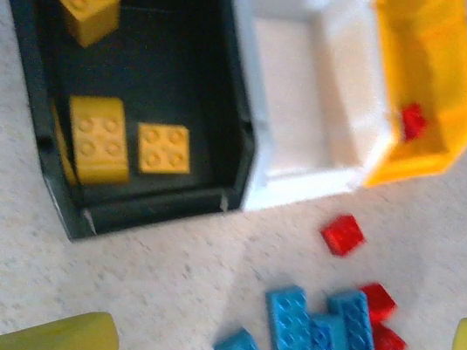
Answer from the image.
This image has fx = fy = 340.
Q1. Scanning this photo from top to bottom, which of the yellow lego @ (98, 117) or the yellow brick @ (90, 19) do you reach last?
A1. the yellow lego

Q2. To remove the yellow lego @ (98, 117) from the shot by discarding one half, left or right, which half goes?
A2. left

